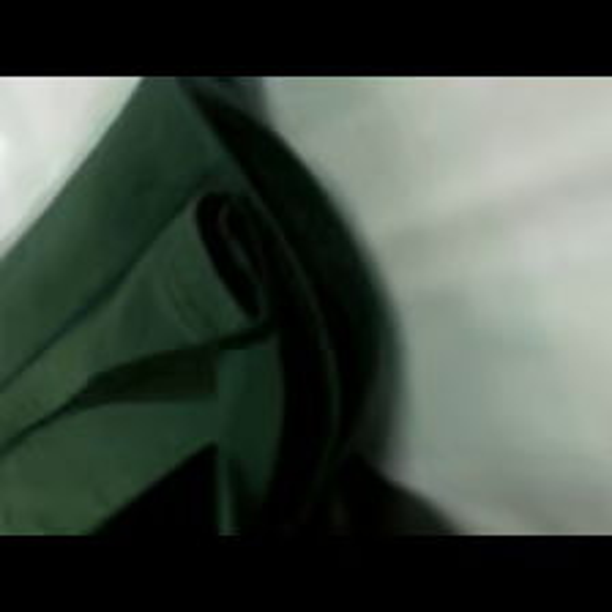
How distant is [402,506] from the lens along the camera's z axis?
0.476 feet

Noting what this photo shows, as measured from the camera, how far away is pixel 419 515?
0.465 feet
